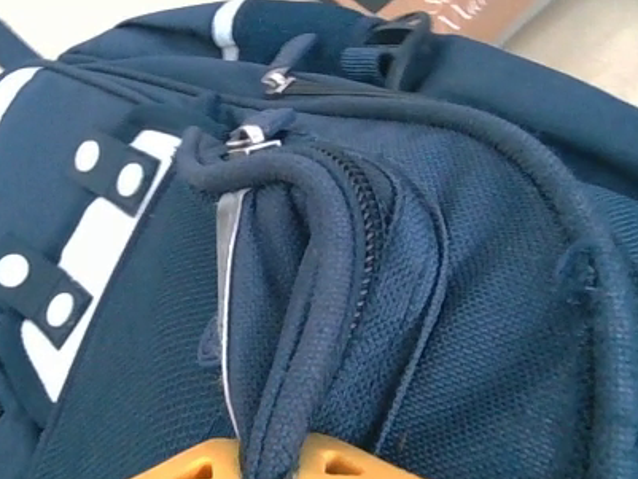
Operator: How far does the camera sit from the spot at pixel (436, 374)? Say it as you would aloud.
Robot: Eleven centimetres.
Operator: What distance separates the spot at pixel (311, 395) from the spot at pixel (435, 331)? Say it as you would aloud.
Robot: Four centimetres.
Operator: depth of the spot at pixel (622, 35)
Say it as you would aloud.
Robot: Thirty-six centimetres.
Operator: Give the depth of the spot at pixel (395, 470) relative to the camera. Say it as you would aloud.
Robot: Eight centimetres.
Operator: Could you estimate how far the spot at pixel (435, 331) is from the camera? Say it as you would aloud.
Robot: Eleven centimetres.
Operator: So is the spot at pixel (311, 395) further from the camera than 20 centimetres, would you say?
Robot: No.
